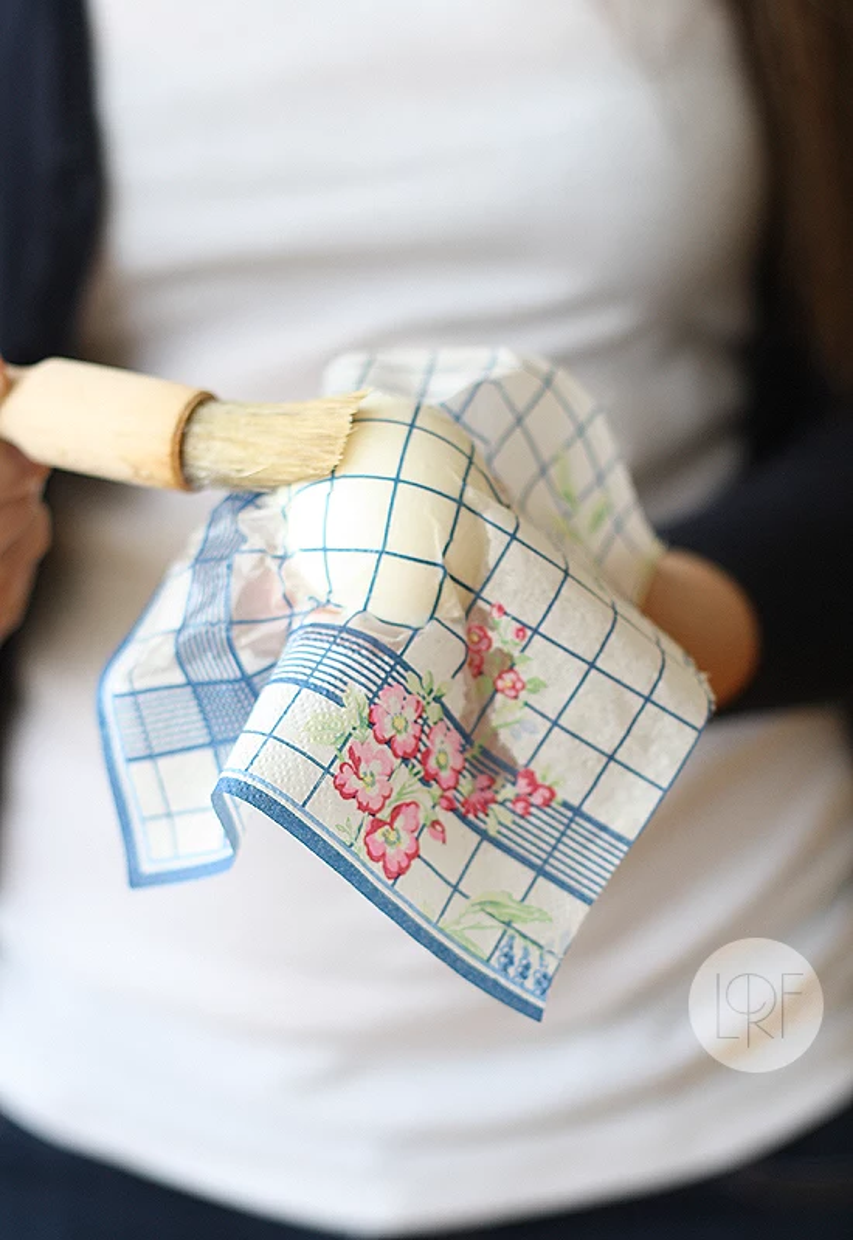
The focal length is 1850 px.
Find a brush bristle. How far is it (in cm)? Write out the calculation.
Location: (265, 442)
Edge pixels: (182, 458), (351, 425)
Size in the image = √((351 - 182)² + (458 - 425)²) = 172 px
Real size ≈ 4.6 cm
Depth = focal length × real size / size in the image = 1850 × 4.6 / 172 = 49.5 cm
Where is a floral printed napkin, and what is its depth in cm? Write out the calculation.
Location: (421, 670)
Edge pixels: (314, 847), (579, 386)
Size in the image = √((579 - 314)² + (847 - 386)²) = 532 px
Real size ≈ 14.5 cm
Depth = focal length × real size / size in the image = 1850 × 14.5 / 532 = 50.4 cm
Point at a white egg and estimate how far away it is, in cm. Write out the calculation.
Location: (393, 516)
Edge pixels: (352, 613), (430, 408)
Size in the image = √((430 - 352)² + (613 - 408)²) = 219 px
Real size ≈ 5.8 cm
Depth = focal length × real size / size in the image = 1850 × 5.8 / 219 = 49.0 cm
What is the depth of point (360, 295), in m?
0.73
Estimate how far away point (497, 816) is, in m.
0.51
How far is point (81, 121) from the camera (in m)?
0.67
